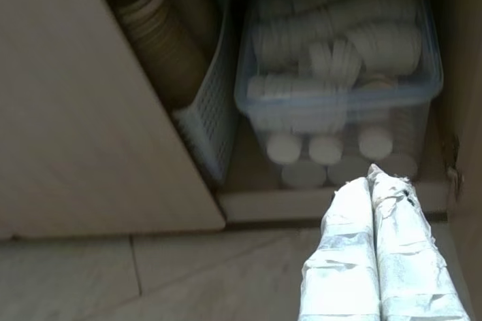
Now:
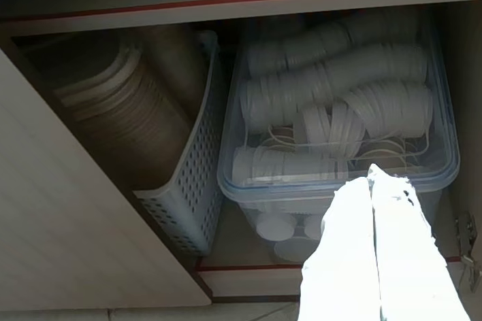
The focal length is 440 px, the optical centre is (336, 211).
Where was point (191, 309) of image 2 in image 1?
[207, 234]
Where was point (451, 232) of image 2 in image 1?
[438, 151]
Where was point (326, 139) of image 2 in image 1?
[328, 68]
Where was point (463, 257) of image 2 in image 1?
[448, 171]
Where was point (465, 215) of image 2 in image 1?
[450, 136]
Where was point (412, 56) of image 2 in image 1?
[403, 1]
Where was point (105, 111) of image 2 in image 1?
[139, 38]
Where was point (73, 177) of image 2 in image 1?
[118, 78]
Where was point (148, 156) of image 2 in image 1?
[172, 85]
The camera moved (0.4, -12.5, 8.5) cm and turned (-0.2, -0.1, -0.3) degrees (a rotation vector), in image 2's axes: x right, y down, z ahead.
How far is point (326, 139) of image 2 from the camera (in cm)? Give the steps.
Same point in image 1: (328, 68)
Lens distortion: small
Corrected for the turn = (328, 68) rotated by (0.2, 0.1, 0.3) degrees = (330, 66)
Parallax in y = 66 - 139 = -73 px
Pixels from centre = 66 - 211 = -145 px
Depth = (focal length × move down - pixels from centre × move ahead) / parallax = (440 × (-12.5) - (-145) × 8.5) / (-73) = (-5500 - (-1232.5)) / (-73) = -4267.5 / (-73) = 58.5 cm
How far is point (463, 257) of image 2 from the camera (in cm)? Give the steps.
Same point in image 1: (448, 171)
Lens distortion: small
Corrected for the turn = (448, 171) rotated by (0.2, 0.1, 0.3) degrees = (449, 170)
Parallax in y = 170 - 257 = -87 px
Pixels from centre = 170 - 211 = -41 px
Depth = (focal length × move down - pixels from centre × move ahead) / parallax = (440 × (-12.5) - (-41) × 8.5) / (-87) = (-5500 - (-348.5)) / (-87) = -5151.5 / (-87) = 59.2 cm
